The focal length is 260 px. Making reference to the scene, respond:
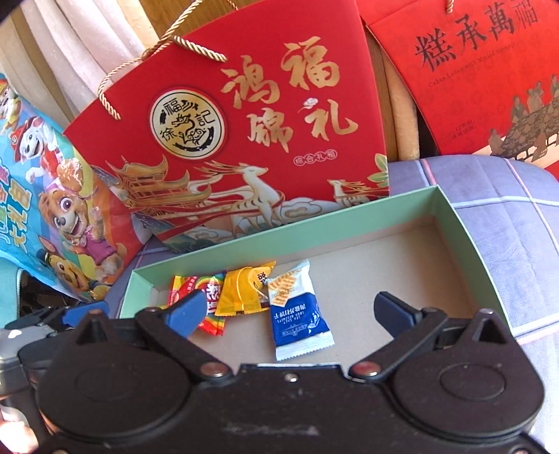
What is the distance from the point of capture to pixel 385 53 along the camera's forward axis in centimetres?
23.2

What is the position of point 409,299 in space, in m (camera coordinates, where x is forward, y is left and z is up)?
(0.220, -0.113, -0.064)

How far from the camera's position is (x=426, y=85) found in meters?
0.245

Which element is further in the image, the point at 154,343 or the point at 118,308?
the point at 118,308

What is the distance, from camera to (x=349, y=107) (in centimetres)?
18.0

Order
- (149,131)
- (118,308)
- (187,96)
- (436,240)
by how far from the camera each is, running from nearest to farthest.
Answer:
(187,96)
(149,131)
(436,240)
(118,308)

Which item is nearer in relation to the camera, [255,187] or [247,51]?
[247,51]

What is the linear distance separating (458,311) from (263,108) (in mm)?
243

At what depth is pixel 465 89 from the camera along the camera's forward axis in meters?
0.238

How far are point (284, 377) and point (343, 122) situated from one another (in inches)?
7.38

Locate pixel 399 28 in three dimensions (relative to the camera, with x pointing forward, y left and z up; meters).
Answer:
(0.195, -0.118, 0.215)

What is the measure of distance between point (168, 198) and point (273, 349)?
0.666 ft

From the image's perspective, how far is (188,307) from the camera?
4.14 inches

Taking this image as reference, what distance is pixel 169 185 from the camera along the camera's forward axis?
0.262 metres

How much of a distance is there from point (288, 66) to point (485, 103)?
287mm

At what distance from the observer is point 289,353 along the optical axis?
0.217m

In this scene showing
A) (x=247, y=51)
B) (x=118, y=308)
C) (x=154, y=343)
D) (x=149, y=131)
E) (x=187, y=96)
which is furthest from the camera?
(x=118, y=308)

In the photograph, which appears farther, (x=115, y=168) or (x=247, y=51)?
(x=115, y=168)

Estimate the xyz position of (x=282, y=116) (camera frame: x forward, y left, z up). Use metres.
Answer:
(0.192, 0.006, 0.090)

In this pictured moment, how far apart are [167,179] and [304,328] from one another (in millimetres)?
207

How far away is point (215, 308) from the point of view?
27.4 cm

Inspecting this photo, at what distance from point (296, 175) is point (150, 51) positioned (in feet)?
0.584

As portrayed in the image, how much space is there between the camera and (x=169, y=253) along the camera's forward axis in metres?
0.388
